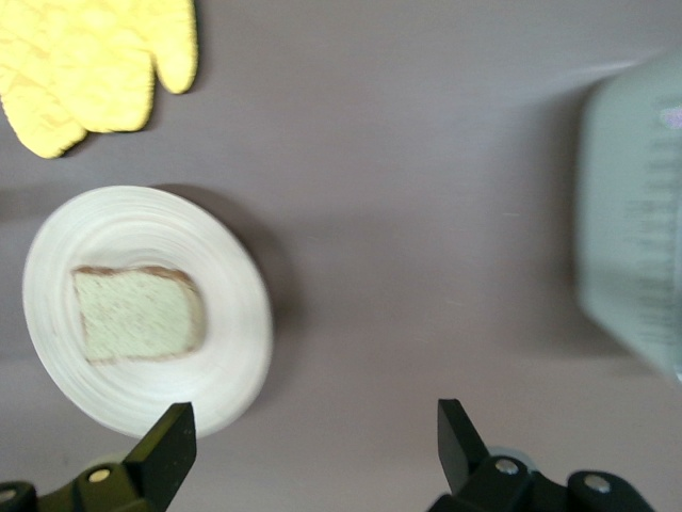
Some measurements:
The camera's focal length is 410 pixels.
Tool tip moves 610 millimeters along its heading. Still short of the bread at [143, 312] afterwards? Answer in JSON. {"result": false}
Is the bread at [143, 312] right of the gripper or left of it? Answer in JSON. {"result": "left"}
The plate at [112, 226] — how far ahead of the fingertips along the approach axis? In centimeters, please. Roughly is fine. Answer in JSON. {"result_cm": 29}
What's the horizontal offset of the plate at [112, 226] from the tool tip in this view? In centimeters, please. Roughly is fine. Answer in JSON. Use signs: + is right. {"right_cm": -24}
